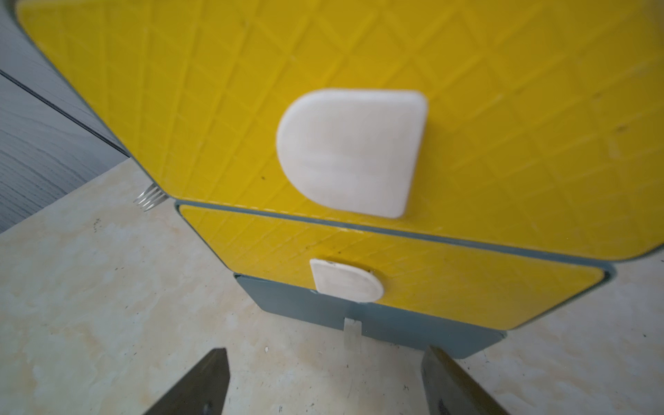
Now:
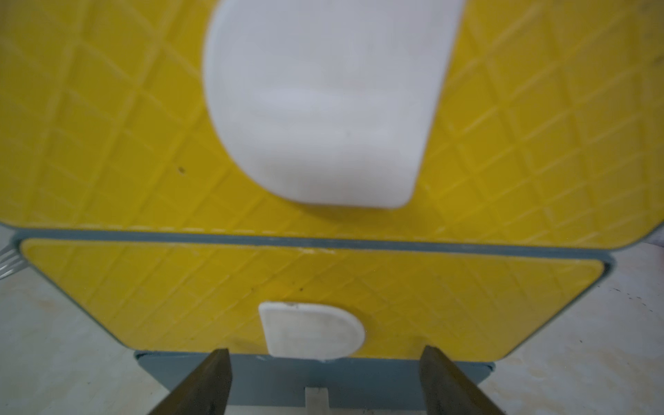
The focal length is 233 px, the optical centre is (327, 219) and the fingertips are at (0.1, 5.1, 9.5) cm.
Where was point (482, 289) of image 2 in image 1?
[480, 273]
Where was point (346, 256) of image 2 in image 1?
[370, 235]
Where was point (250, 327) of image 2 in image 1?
[304, 271]
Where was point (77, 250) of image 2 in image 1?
[207, 213]
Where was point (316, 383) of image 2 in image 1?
[354, 316]
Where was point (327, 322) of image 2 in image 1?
[355, 278]
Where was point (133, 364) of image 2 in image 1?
[232, 280]
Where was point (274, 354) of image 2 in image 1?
[320, 291]
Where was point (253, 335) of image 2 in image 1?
[306, 277]
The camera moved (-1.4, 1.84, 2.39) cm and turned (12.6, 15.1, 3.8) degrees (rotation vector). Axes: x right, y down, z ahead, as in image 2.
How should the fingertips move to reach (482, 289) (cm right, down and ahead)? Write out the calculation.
Match in image 1: (480, 273)
Lens distortion: small
Corrected for the turn = (480, 273) rotated by (-12.6, -15.1, -3.8) degrees = (415, 312)
Shift in x = 415 - 482 = -67 px
Pixels from centre = 415 - 327 = 88 px
Depth = (focal length · move right - pixels from centre · move ahead) / shift = (233 · (-1.4) - 88 · 2.39) / (-67) = (-326.2 - 210.32) / (-67) = -536.52 / (-67) = 8.0 cm
Right of the camera ≈ 5.4 cm
Down from the camera ≈ 2.2 cm
From the fingertips = (right, down, depth) - fingertips = (5.4, 2.2, 8.0) - (0.1, 5.1, 9.5) = (5.3, -2.9, -1.5) cm
Between the fingers? no
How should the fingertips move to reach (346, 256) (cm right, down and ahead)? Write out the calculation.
Match in image 1: (370, 235)
Lens distortion: small
Corrected for the turn = (370, 235) rotated by (-12.6, -15.1, -3.8) degrees = (311, 287)
Shift in x = 311 - 346 = -35 px
Pixels from centre = 311 - 327 = -16 px
Depth = (focal length · move right - pixels from centre · move ahead) / shift = (233 · (-1.4) - (-16) · 2.39) / (-35) = (-326.2 - (-38.24)) / (-35) = -287.96 / (-35) = 8.2 cm
Right of the camera = (x - centre x) · depth / focal length = (346 - 327) · 8.2 / 233 = 0.7 cm
Down from the camera = (y - centre y) · depth / focal length = (256 - 219) · 8.2 / 233 = 1.3 cm
From the fingertips = (right, down, depth) - fingertips = (0.7, 1.3, 8.2) - (0.1, 5.1, 9.5) = (0.6, -3.8, -1.3) cm
Between the fingers? no
